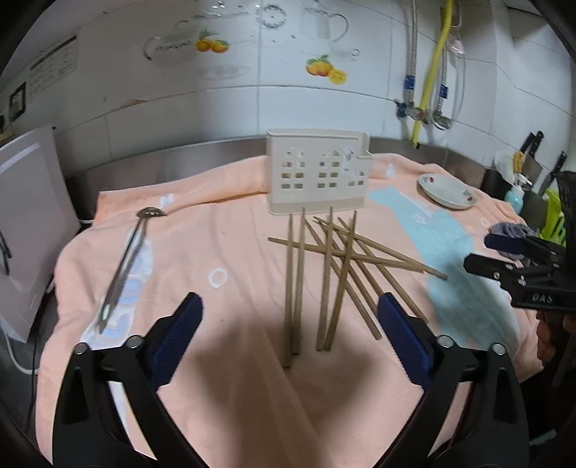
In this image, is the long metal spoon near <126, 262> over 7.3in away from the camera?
yes
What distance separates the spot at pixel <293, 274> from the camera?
The depth is 27.4cm.
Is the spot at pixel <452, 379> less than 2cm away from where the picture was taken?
no
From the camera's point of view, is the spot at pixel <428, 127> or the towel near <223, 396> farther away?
The spot at pixel <428, 127>, by depth.
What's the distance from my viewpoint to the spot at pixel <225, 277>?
Maybe 26.3cm.
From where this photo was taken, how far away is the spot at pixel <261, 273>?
About 27.2cm.
